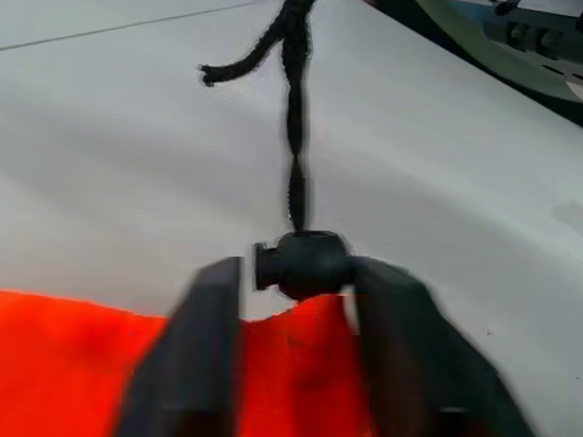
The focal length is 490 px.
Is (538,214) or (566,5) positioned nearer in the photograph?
(566,5)

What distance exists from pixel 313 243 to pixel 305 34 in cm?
7.0

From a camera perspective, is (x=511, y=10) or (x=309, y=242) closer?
(x=309, y=242)

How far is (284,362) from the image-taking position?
0.102 m

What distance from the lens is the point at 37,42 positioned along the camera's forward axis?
27.8 centimetres

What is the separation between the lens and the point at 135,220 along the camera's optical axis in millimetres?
202

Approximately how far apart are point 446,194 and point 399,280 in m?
0.269

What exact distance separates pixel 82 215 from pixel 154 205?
1.27 inches

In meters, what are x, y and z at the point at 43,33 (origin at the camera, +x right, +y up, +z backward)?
(-0.151, 0.113, -0.286)

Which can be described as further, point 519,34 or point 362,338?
point 519,34

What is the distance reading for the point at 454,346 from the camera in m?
0.076

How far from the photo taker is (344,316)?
0.100m

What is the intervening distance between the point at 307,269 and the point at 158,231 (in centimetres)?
11.9

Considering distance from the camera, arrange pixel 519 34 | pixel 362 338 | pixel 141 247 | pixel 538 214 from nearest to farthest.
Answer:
pixel 362 338 → pixel 519 34 → pixel 141 247 → pixel 538 214

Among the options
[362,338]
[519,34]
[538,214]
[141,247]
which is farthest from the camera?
[538,214]

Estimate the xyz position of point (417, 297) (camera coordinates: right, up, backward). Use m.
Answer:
(0.022, -0.014, -0.086)

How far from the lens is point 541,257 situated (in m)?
0.340

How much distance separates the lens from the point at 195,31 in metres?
0.376

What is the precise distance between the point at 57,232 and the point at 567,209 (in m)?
0.406

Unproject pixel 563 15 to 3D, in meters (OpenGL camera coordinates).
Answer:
(0.061, 0.046, -0.115)

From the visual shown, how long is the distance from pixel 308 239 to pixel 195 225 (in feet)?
0.399

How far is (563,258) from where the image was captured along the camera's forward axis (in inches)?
13.93

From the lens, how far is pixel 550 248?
0.356 metres
